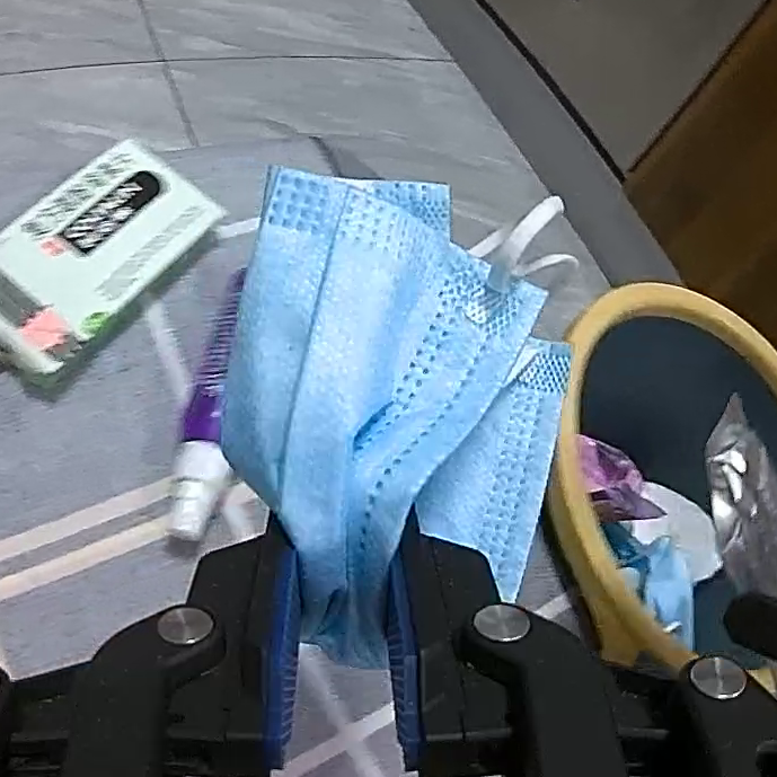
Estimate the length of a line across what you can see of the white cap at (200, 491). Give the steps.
Real size ~ 4.0 cm
Opposite edges: (196, 541), (205, 441)
Size in pixels = sqrt((205 - 196)**2 + (541 - 441)**2) = 100 px
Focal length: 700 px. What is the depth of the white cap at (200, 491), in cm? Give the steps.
Distance = focal length * real size / size in pixels = 700 * 4.0 / 100 = 28.0 cm
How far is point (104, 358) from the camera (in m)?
0.300
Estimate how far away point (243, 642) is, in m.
0.079
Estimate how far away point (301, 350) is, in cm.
10.4
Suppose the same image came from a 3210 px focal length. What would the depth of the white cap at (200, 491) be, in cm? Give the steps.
Distance = focal length * real size / size in pixels = 3210 * 4.0 / 100 = 128.4 cm
